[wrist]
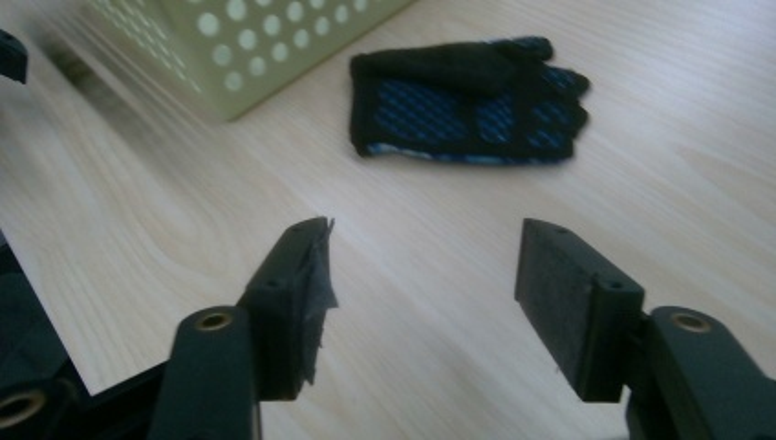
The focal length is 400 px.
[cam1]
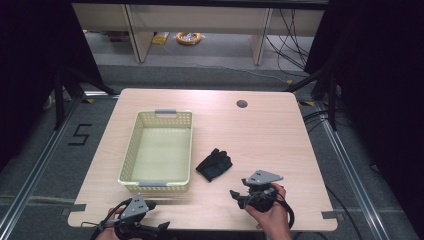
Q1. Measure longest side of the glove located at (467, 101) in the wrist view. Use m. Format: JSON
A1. {"value_m": 0.116}

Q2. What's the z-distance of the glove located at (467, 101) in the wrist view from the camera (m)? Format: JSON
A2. {"value_m": 0.202}

